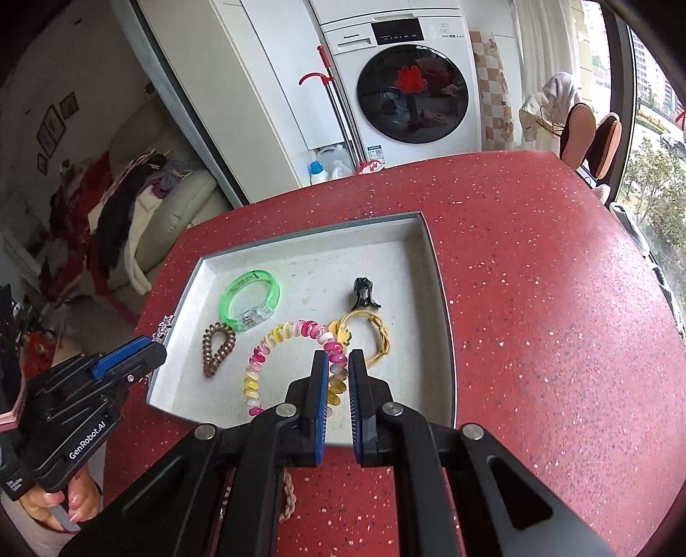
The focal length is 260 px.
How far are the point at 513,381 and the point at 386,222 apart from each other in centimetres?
19.2

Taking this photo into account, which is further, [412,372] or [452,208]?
[452,208]

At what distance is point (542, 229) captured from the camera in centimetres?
22.6

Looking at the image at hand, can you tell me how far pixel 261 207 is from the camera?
1.389 ft

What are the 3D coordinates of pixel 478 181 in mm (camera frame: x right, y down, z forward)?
(196, -152, 301)

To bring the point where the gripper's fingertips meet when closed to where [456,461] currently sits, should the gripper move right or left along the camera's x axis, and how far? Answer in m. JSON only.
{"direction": "right", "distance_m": 0.033}

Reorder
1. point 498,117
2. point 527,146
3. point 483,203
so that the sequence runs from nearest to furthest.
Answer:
1. point 483,203
2. point 527,146
3. point 498,117

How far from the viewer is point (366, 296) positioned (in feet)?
0.746

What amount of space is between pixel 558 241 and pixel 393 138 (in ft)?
3.466

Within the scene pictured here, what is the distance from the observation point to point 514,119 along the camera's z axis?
2.782 feet

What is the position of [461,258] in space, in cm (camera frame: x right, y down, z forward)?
(12.6, -3.5, 24.2)

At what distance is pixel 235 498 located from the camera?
4.1 centimetres

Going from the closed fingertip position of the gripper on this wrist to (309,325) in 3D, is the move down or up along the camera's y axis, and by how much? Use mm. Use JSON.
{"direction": "up", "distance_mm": 19}

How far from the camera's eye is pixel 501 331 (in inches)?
7.38

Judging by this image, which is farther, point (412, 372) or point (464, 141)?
point (464, 141)

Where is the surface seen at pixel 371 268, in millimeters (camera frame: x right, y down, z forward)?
(36, -24, 265)

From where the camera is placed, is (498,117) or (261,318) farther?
(498,117)

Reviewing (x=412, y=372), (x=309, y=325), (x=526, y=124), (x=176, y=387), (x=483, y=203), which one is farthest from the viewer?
(x=526, y=124)

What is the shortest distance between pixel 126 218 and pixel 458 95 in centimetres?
152.9

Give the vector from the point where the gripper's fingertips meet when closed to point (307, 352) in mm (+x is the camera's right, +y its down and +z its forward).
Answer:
(-26, 17, 101)

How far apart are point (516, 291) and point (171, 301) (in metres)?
0.454

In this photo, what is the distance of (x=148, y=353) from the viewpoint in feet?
0.497

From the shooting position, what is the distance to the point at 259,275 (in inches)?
11.75

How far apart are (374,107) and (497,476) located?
48.45 inches

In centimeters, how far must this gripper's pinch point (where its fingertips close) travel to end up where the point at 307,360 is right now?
10.2

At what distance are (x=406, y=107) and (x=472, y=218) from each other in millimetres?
969

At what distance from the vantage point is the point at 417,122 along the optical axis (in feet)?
3.138
